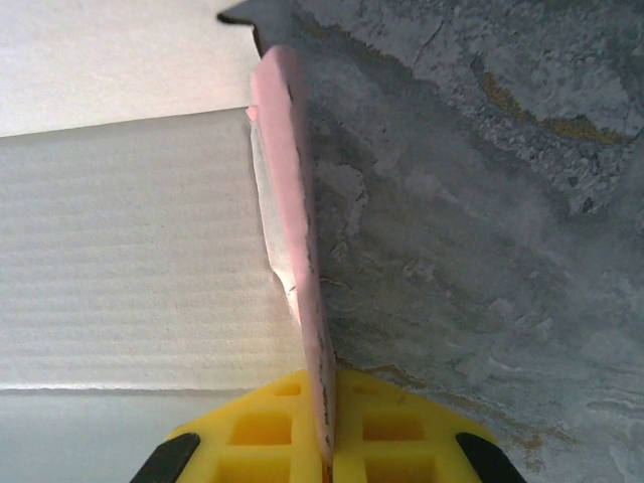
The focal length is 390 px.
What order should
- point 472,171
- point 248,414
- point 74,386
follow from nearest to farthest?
point 248,414 → point 472,171 → point 74,386

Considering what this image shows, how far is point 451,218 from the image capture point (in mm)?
94

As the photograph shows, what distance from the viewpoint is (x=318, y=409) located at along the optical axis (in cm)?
7.0

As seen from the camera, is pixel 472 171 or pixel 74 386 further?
pixel 74 386

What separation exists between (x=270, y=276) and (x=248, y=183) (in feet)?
0.078

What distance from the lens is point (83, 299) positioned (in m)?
0.107

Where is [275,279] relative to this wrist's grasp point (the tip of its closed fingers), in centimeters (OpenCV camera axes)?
(-1.3, -2.6, 0.6)

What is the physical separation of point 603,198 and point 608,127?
16 mm

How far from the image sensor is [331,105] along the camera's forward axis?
9.2 centimetres

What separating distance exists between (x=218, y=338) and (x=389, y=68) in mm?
80

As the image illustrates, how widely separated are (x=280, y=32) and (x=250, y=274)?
0.058 meters

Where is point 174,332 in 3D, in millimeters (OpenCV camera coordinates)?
(-40, 25, 106)

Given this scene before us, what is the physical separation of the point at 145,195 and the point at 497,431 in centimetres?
11.1

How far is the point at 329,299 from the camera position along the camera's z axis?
0.101 meters

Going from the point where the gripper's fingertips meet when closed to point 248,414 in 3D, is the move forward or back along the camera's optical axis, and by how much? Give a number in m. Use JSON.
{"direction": "back", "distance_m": 0.022}

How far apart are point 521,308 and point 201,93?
9.4cm

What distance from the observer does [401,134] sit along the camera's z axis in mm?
91

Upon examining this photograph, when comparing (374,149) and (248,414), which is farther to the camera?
(374,149)

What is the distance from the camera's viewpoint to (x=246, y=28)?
8.9 centimetres

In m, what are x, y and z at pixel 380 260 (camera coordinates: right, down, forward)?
(0.014, 0.005, 0.098)

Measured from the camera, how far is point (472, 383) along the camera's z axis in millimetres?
102

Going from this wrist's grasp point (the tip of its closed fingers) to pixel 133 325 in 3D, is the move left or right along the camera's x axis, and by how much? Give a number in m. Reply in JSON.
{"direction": "left", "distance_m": 0.053}

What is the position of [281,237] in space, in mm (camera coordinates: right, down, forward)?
(-10, -1, 97)

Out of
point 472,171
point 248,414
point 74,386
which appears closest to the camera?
point 248,414

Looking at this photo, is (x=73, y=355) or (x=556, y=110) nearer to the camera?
(x=556, y=110)

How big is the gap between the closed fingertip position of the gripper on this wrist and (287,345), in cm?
1.7

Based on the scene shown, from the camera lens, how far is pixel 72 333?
109 millimetres
